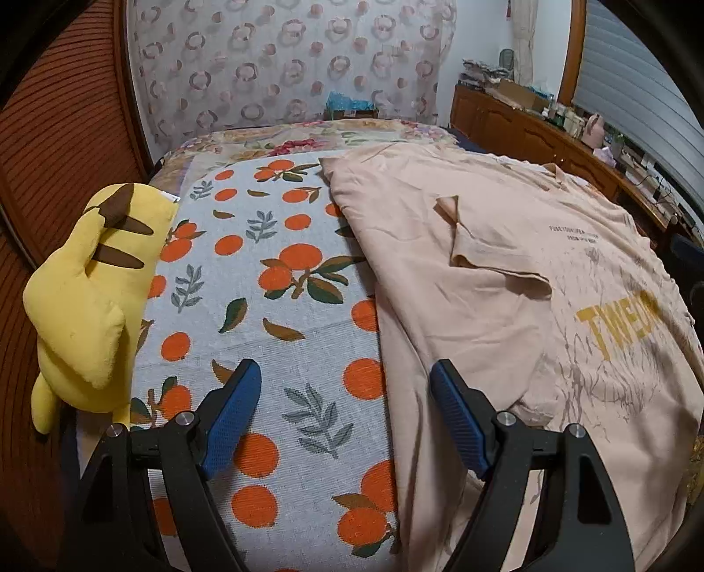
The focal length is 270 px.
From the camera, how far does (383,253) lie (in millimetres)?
152

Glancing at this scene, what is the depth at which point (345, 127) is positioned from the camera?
1.047 meters

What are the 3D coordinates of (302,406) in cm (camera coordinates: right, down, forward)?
(-1.9, 4.8, 11.1)

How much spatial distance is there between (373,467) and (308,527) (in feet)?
0.125

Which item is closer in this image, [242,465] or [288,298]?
[242,465]

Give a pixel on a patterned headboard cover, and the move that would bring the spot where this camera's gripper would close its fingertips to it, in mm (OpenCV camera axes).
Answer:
(286, 66), offset (-381, -1524, 1134)

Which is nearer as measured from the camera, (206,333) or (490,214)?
(206,333)

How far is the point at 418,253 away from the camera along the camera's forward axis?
0.542 feet

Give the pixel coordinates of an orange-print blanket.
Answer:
(286, 308)

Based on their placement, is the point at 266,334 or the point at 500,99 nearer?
the point at 266,334

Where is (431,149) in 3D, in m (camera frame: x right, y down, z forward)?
(0.101, -0.171, 0.273)

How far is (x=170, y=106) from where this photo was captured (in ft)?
4.018

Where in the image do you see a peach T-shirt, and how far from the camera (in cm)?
[506, 273], 15.3 cm

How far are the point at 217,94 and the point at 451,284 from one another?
1.973m

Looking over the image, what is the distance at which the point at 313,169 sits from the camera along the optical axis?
238mm

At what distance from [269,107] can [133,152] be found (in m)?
1.104

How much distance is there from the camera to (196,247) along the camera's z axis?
170 mm

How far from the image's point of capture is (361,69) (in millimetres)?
1366

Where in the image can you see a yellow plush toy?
(88, 299)

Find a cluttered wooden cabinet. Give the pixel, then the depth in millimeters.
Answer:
(528, 123), 1075 millimeters

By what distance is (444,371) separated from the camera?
0.101 metres

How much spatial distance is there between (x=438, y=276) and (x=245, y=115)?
6.334ft
